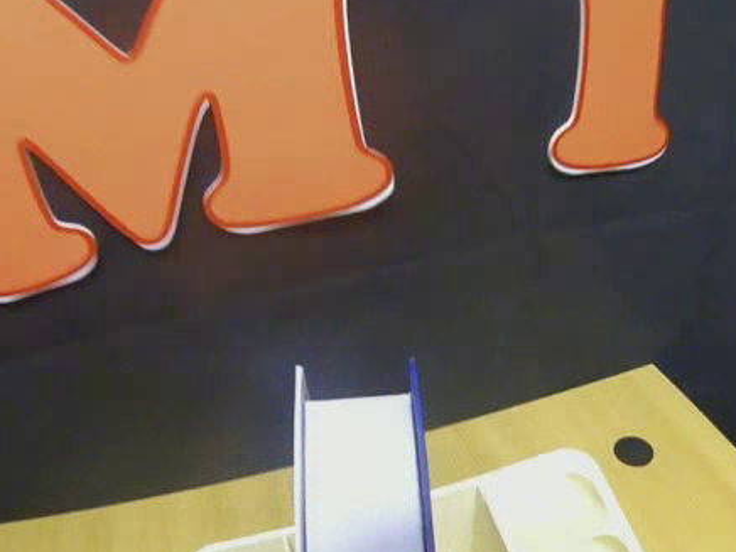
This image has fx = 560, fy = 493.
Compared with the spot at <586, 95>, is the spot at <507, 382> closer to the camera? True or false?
false

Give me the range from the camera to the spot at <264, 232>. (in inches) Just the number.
16.1

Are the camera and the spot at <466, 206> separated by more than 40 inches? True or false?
false

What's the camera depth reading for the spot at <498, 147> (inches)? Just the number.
16.6

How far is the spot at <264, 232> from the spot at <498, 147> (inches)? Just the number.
7.9

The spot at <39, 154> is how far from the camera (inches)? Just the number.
12.5

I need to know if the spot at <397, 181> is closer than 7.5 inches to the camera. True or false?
false

